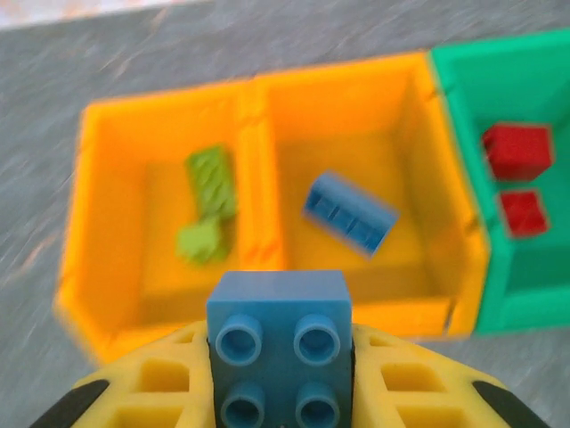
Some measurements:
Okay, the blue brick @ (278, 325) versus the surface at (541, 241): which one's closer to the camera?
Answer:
The blue brick @ (278, 325)
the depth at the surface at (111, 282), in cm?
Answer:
Approx. 23.5 centimeters
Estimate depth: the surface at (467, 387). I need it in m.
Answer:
Approx. 0.060 meters
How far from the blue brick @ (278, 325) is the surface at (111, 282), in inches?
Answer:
Approx. 8.0 inches
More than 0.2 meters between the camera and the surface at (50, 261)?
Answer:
Yes
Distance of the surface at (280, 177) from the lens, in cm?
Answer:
Approx. 29.3 centimeters
